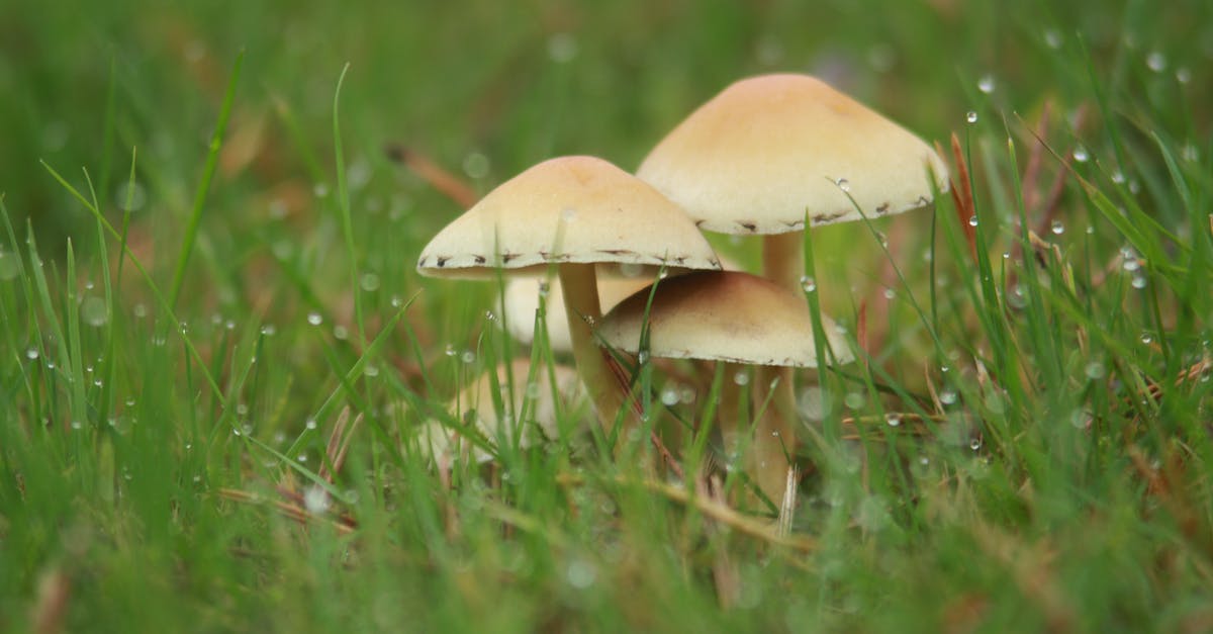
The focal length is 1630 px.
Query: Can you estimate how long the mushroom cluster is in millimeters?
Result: 74 mm
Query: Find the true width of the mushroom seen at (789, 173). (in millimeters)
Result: 44 mm
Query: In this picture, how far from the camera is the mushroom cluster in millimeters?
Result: 217 mm
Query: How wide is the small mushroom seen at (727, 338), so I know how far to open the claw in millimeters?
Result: 30 mm
